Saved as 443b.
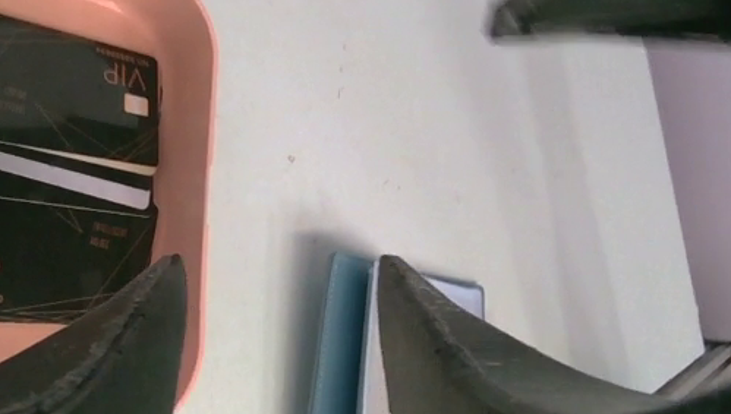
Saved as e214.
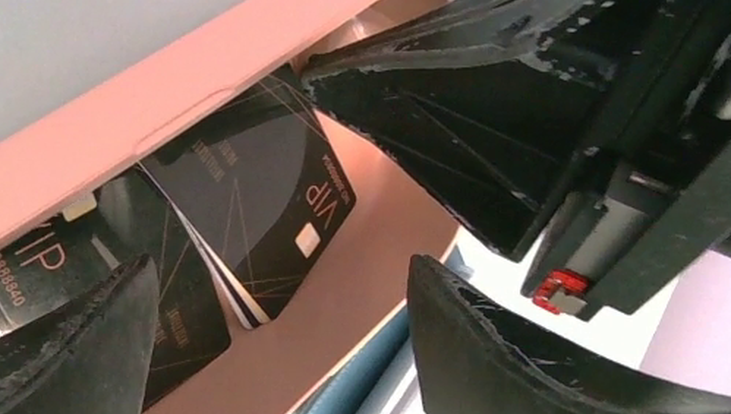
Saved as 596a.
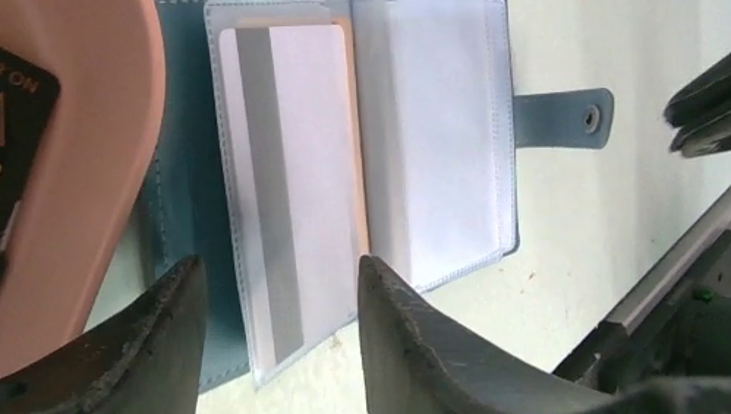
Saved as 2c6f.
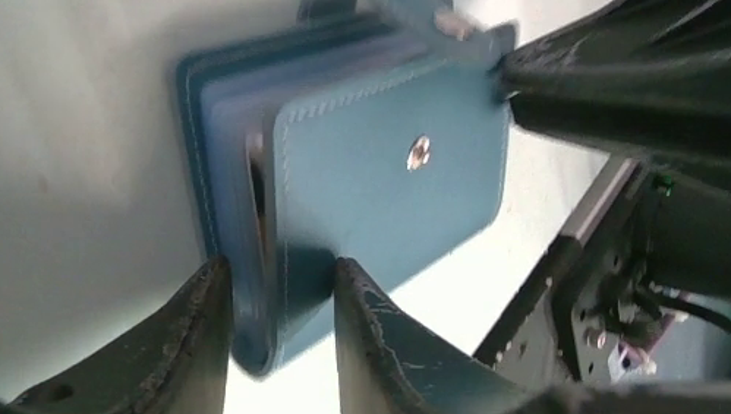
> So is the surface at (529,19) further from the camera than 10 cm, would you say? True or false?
True.
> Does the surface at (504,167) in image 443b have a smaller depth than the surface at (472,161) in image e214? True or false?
False.
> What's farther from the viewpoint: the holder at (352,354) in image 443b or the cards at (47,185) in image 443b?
The holder.
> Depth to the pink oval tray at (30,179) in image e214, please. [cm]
11.2 cm.
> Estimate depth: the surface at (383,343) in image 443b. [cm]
14.3 cm.
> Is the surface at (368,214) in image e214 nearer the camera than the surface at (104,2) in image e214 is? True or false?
False.
